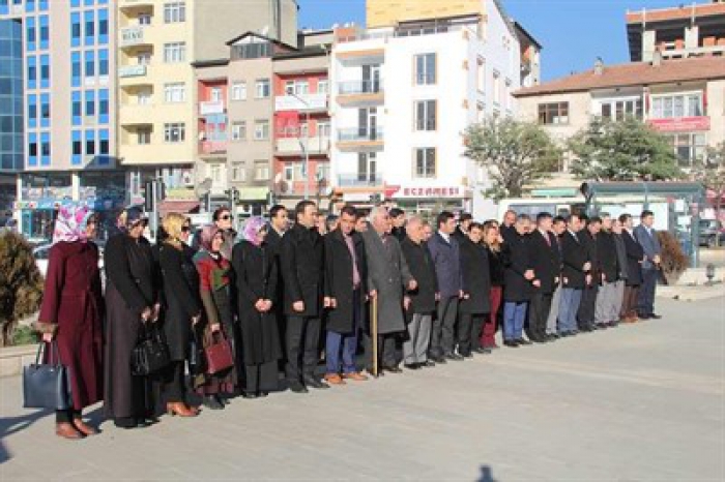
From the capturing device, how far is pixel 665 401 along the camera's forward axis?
866cm

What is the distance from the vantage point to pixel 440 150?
175 feet

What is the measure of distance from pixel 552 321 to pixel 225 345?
6.93m

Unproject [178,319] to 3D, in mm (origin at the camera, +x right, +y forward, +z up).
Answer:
(-1618, 7387, -688)

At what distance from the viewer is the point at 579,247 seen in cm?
1355

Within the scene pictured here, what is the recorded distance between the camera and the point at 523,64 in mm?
67000

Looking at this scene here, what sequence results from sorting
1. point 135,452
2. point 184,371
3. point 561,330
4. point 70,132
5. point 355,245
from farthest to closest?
point 70,132, point 561,330, point 355,245, point 184,371, point 135,452

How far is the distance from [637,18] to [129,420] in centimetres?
7095

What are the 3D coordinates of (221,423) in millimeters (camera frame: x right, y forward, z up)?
(-1243, 7379, -1607)

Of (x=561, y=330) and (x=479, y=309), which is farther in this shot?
(x=561, y=330)

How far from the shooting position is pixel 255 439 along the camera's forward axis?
682 centimetres

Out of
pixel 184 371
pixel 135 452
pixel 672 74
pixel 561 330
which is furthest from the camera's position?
pixel 672 74

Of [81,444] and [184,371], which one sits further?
[184,371]

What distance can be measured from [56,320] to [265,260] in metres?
2.32

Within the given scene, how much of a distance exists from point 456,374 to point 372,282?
149cm

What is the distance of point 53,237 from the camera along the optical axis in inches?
273

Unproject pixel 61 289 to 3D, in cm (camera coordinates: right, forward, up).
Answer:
(-241, 672, -39)

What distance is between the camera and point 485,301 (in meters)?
11.2

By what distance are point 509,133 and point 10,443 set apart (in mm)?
42377

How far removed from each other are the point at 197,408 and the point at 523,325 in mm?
6324

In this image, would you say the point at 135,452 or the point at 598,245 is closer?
the point at 135,452

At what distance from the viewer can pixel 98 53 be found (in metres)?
64.4

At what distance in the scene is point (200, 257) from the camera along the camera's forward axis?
791cm
